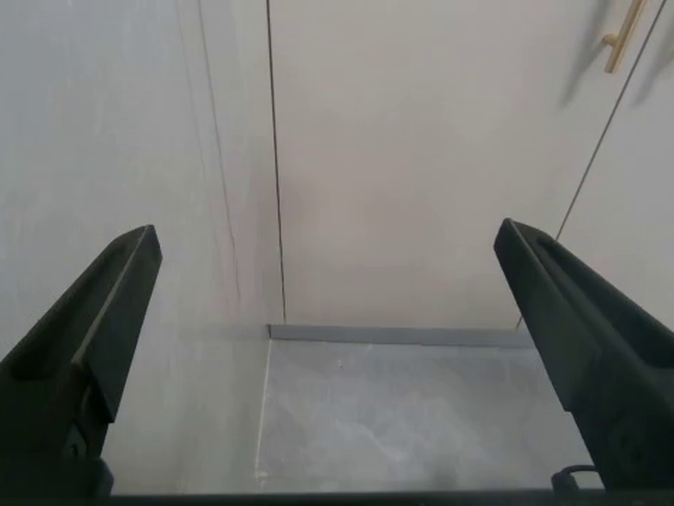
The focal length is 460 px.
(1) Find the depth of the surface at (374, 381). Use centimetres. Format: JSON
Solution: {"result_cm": 82.7}
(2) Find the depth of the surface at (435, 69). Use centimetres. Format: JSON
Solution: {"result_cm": 51.5}
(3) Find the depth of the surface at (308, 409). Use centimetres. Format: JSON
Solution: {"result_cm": 77.4}
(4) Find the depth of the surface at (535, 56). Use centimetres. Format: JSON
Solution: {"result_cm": 51.3}
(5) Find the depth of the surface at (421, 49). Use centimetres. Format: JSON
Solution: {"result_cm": 49.9}
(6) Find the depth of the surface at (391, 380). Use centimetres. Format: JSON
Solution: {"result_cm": 83.3}
